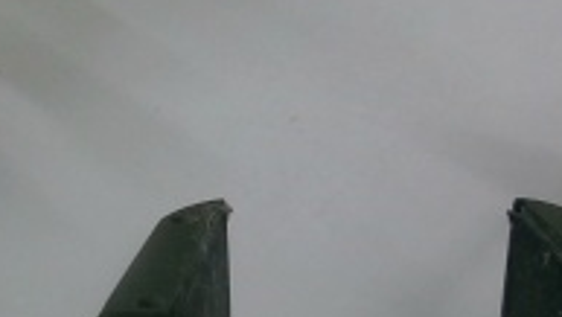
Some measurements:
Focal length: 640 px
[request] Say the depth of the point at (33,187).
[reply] roughly 10.0 inches
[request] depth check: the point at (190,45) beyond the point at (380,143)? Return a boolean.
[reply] true
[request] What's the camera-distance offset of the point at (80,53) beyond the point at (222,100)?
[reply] roughly 1.7 inches
